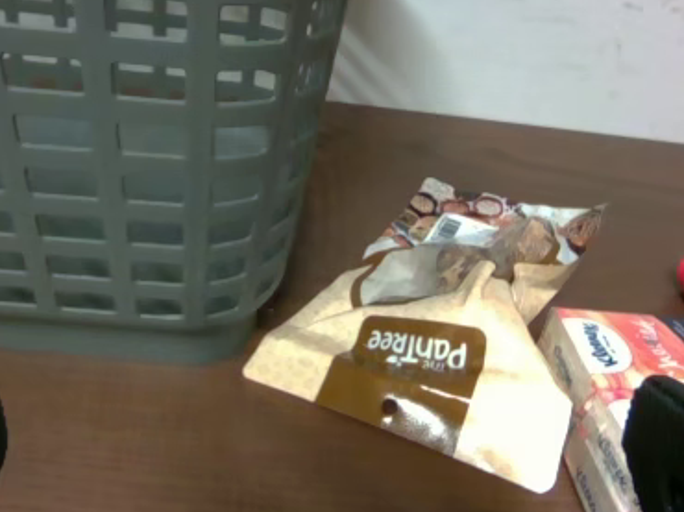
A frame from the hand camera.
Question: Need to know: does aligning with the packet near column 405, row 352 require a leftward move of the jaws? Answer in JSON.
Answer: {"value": false}

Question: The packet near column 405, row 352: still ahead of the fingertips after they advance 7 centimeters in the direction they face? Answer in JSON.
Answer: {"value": true}

